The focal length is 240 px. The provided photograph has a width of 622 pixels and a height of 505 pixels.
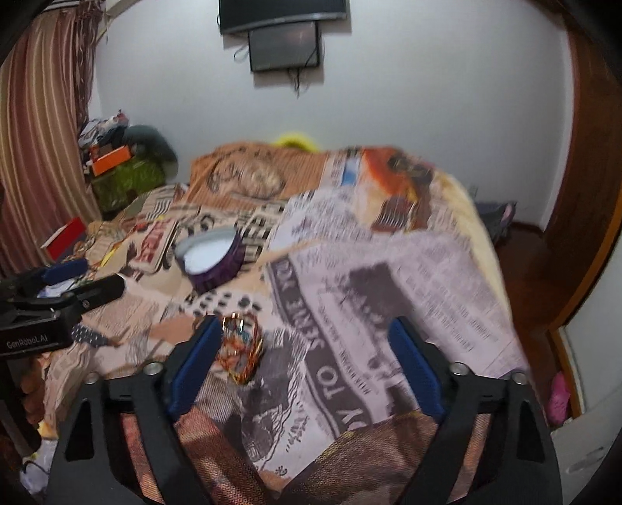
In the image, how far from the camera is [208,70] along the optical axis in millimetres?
1096

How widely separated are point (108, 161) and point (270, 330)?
162.7cm

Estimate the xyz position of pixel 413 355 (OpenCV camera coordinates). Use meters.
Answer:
(0.043, 0.039, 0.082)

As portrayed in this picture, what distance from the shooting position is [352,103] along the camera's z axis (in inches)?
45.42

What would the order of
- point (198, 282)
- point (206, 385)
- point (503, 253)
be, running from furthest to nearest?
point (503, 253) > point (198, 282) > point (206, 385)

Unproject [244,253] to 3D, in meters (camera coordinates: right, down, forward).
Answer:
(-0.084, -0.005, 0.337)

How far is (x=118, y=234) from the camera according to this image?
79.0 cm

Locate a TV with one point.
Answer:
(283, 11)

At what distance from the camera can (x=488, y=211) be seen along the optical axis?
1.128 metres

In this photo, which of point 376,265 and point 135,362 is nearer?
point 135,362

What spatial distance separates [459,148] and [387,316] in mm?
1495

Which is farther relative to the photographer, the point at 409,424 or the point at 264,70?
the point at 264,70

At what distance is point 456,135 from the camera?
1114 millimetres

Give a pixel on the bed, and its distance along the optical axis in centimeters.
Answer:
(447, 285), 25.4 centimeters

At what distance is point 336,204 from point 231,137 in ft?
4.230

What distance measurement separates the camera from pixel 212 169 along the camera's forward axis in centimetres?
61.3

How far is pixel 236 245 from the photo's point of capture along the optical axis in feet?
1.027

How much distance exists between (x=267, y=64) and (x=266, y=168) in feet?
2.917

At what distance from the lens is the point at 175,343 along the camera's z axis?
0.178m

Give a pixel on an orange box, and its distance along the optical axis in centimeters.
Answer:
(113, 159), 107.7 centimeters
